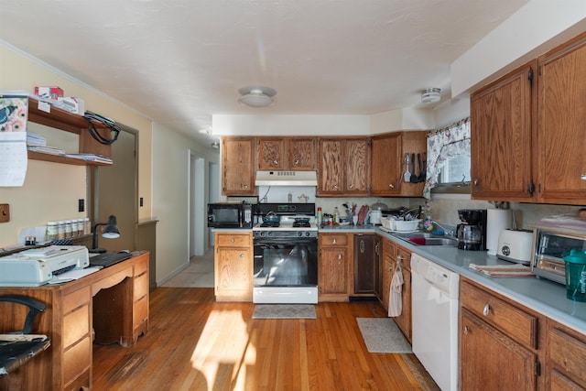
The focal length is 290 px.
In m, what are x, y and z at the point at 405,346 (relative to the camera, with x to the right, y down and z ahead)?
(0.98, 1.32, 2.50)

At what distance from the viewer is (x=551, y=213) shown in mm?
1767

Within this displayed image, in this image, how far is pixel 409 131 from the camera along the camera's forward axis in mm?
3486

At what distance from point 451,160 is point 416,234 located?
0.93 meters

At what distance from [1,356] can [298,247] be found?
8.25ft

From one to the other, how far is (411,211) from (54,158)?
3803 millimetres

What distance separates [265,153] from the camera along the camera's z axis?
380 cm

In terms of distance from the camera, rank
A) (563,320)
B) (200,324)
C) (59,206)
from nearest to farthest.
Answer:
(563,320) < (59,206) < (200,324)

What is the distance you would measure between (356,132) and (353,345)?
99.5 inches

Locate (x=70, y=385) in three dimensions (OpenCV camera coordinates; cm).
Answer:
(-136, 116, 175)

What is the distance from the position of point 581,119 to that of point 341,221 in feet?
9.34

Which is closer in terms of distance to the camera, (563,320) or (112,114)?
(563,320)

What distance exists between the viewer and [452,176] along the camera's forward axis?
10.2 ft

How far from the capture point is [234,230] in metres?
3.49

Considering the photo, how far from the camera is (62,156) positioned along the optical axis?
84.0 inches

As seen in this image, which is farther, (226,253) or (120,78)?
(226,253)

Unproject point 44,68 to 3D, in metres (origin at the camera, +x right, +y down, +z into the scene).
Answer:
(-1.96, -1.00, 2.26)

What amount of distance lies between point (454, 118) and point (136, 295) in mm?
3500

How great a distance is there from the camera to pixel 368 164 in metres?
3.81

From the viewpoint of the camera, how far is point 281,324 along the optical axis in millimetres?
2922

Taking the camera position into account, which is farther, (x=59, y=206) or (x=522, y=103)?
(x=59, y=206)

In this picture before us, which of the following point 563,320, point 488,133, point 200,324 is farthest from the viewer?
point 200,324

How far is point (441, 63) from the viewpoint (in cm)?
227
